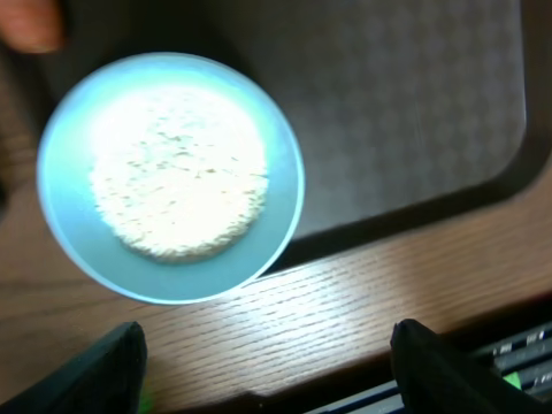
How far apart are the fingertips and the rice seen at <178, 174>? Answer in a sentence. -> The gap between the jaw tips and the rice seen at <178, 174> is about 0.130 meters.
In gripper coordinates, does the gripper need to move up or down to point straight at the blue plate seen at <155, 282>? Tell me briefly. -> You'd move down.
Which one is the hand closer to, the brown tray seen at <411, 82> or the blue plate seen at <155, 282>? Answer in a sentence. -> Out of the brown tray and the blue plate, the TCP is closer to the blue plate.
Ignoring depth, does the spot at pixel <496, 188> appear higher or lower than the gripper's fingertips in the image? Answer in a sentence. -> In the image, the spot at pixel <496, 188> appears higher than the gripper's fingertips.
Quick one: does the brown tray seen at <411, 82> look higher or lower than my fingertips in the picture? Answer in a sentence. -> The brown tray seen at <411, 82> is higher in the picture.
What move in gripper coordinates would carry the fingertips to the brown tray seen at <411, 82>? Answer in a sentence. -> Go 0.085 meters to the right, 0.041 meters up and 0.163 meters forward.
